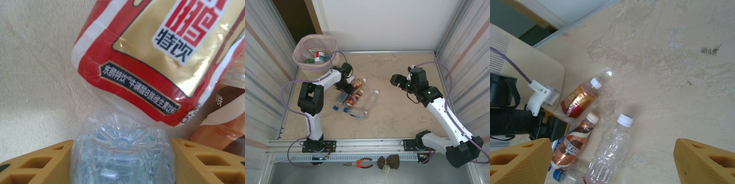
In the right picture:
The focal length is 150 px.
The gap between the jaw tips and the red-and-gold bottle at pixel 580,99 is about 31.5 cm.
